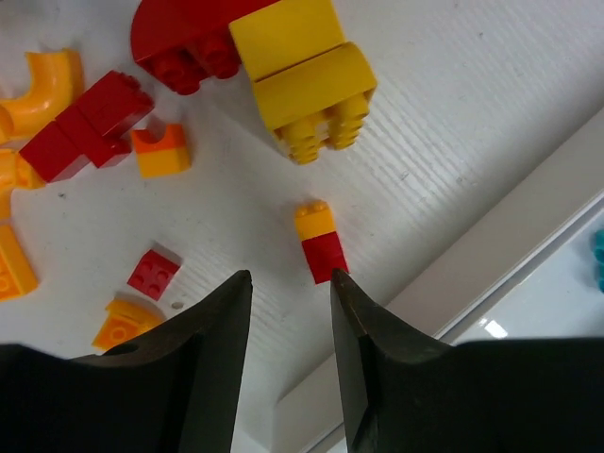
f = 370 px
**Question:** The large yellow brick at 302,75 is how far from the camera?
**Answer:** 102 mm

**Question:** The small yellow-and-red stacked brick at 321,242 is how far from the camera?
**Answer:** 159 mm

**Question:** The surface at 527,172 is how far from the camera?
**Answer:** 165 mm

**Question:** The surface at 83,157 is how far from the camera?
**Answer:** 147 mm

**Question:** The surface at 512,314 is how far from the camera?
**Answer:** 176 mm

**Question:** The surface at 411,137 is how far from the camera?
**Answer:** 160 mm

